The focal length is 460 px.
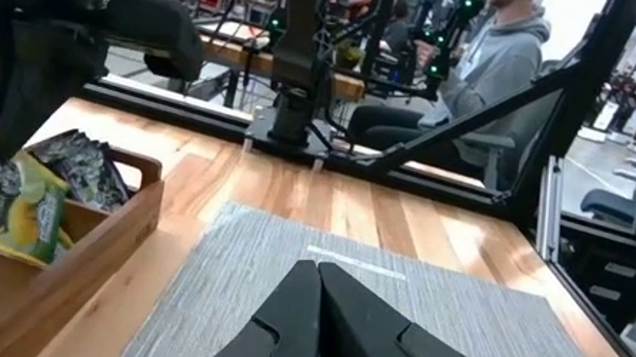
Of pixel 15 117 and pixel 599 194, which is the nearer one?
pixel 15 117

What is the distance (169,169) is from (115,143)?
0.295 feet

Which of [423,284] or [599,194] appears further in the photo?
[599,194]

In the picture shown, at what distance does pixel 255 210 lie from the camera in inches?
20.10

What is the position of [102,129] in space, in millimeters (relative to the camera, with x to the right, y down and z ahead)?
(-289, -66, 601)

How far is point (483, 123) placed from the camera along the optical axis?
0.67m

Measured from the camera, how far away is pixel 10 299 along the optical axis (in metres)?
0.22

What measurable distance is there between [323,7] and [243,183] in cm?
24.7

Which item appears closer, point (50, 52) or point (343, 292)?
point (343, 292)

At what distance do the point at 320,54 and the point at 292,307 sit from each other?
588 millimetres

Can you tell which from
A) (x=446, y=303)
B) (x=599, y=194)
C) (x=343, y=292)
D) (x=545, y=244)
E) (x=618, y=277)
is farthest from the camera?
(x=599, y=194)

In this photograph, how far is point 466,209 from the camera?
0.72 meters

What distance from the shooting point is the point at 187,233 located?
0.42 metres

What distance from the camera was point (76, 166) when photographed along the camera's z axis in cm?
34.6

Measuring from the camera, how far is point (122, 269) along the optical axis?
0.35 m

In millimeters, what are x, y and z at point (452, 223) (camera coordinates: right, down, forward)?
(183, 63, 650)

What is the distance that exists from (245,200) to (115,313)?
0.792 ft

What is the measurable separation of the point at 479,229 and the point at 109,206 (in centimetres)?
50.0

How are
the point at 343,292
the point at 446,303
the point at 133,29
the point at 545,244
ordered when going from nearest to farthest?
the point at 343,292 → the point at 133,29 → the point at 446,303 → the point at 545,244

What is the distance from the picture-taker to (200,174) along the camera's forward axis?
561 mm

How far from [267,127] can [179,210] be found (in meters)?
0.30

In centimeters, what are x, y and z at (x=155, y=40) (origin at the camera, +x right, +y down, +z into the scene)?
(-8.6, -7.3, 24.2)

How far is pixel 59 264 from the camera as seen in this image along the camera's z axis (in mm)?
260
